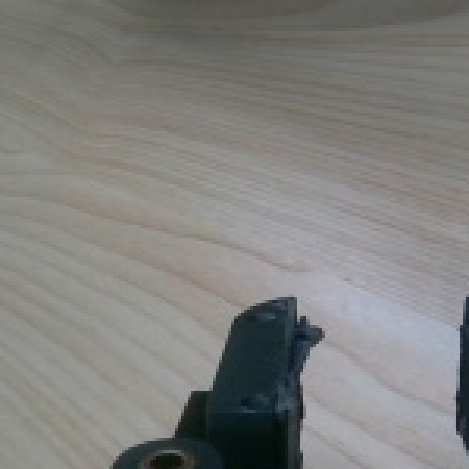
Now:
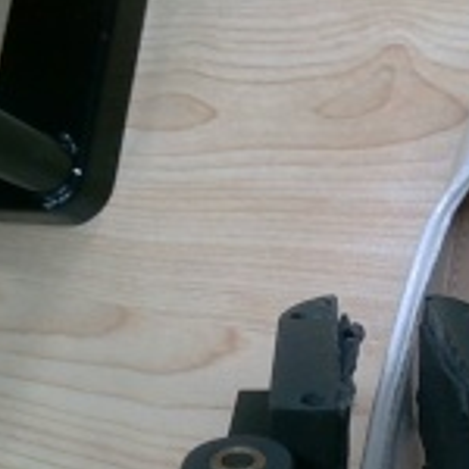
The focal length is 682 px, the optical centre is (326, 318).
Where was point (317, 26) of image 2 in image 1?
out of view
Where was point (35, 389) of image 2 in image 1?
out of view
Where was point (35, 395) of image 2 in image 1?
out of view
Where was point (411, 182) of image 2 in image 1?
out of view
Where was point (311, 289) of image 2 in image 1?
out of view
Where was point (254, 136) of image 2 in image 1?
out of view
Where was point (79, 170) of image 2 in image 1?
out of view
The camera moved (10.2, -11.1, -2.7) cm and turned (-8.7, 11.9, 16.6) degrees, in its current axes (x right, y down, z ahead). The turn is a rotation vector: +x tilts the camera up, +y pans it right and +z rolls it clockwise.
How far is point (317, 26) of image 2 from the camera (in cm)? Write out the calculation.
Same point in image 1: out of view, so can't triangulate
Estimated depth ≈ 17.5 cm
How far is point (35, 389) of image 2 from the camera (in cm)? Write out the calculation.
Same point in image 1: out of view, so can't triangulate
Estimated depth ≈ 18.8 cm
